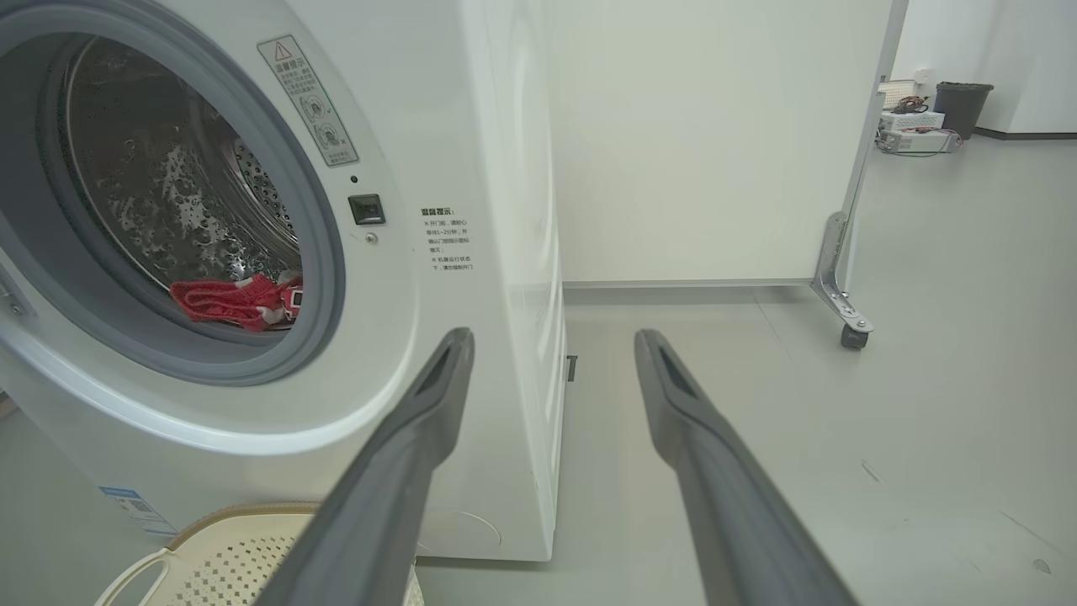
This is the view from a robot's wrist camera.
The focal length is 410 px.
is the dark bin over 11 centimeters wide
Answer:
Yes
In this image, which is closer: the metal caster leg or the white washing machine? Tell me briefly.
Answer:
Should be the white washing machine.
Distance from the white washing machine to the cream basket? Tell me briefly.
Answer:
Best guess: 50.5 centimeters.
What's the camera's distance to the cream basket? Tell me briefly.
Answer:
43.8 centimeters from the camera.
